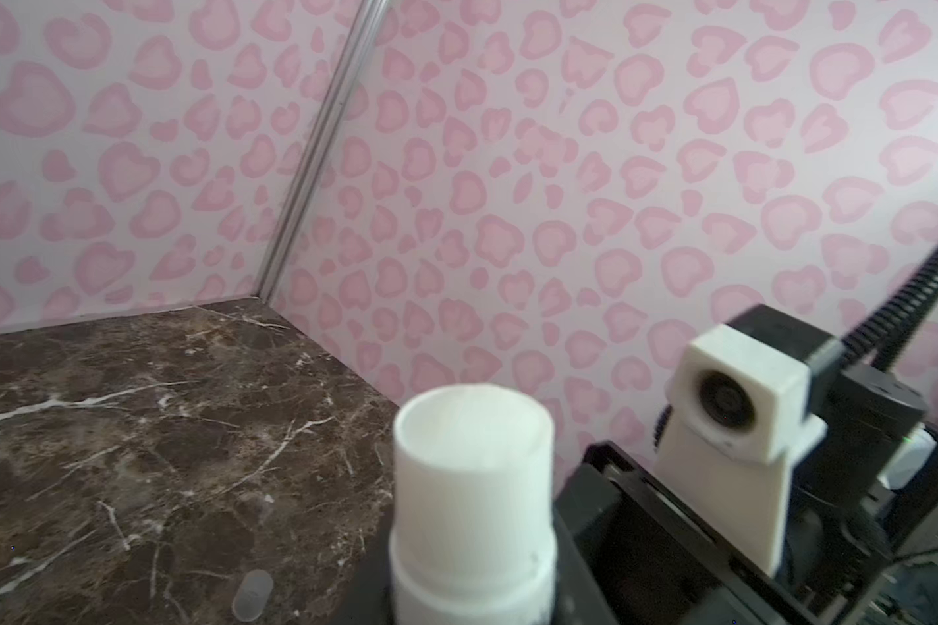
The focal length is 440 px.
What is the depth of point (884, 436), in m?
0.185
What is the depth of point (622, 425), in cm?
70.3
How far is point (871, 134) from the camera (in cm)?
58.7
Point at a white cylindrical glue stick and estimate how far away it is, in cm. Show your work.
Position in the image: (469, 539)
Edges: (393, 525), (551, 525)
Span in pixels = 551 - 393 = 158 px
Physical span ≈ 2.3 cm
Distance from the camera = focal length × physical span / span in pixels = 440 × 2.3 / 158 = 6.4 cm
